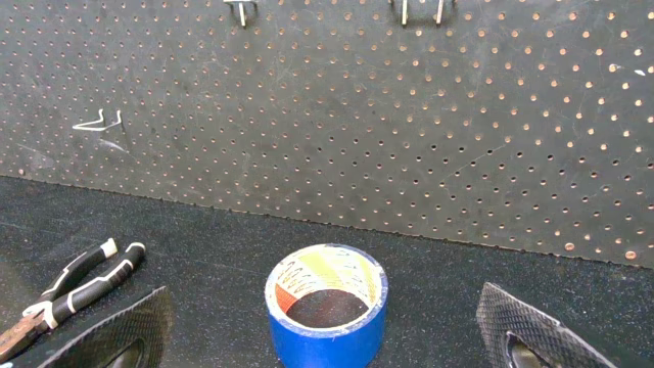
Please say whether the pegboard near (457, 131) lies to the right of the robot's hand.
Answer: yes
sideways and vertical correction to aim the gripper at the pliers?
Answer: 9.0 in left and 5.8 in down in the gripper's frame.
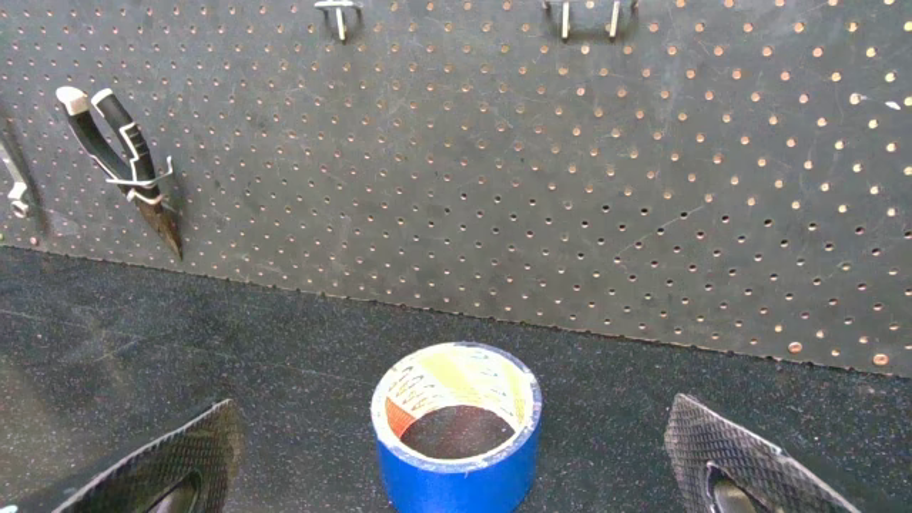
Please say whether the pliers lies to the right of the robot's hand.
Answer: no
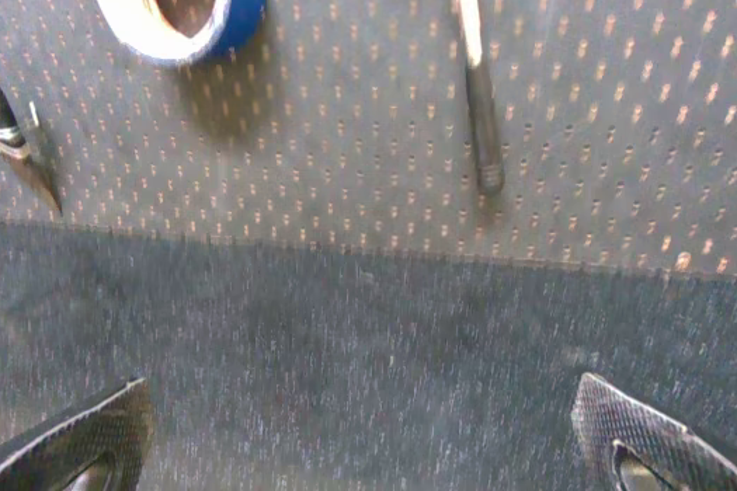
Please say whether the tape roll lies to the right of the robot's hand.
Answer: no
